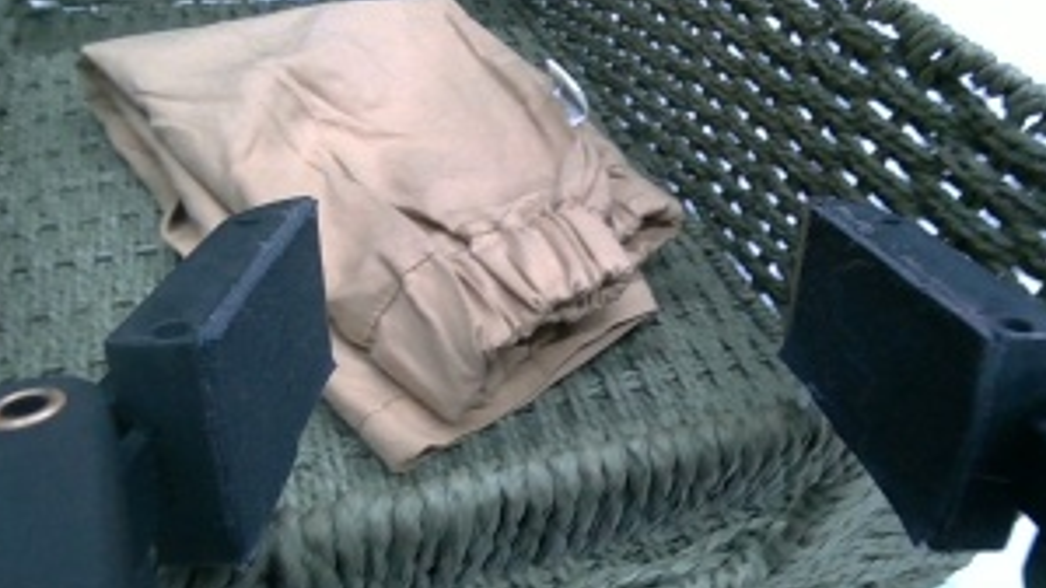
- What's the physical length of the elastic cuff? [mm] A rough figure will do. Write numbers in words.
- forty-seven millimetres
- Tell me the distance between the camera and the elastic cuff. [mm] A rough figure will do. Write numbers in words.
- two hundred fourteen millimetres
